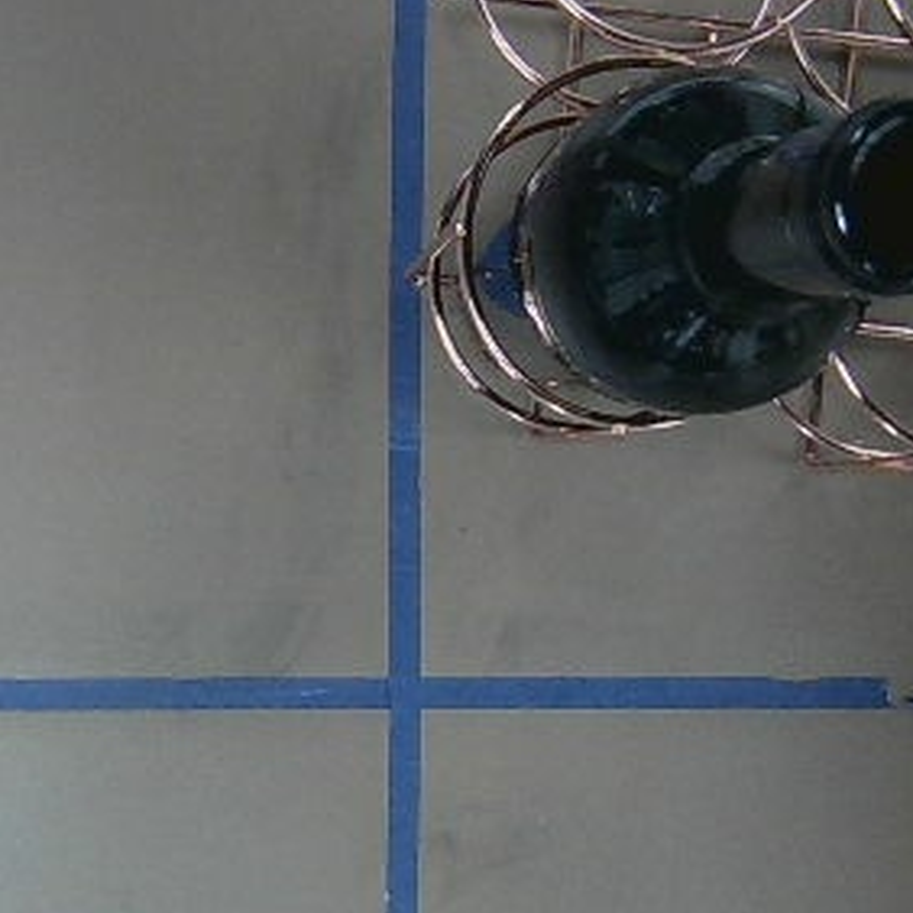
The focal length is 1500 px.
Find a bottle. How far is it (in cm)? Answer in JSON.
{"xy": [713, 228], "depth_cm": 26.7}
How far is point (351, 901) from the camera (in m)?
0.471
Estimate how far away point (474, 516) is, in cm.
46.7
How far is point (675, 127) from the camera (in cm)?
29.7
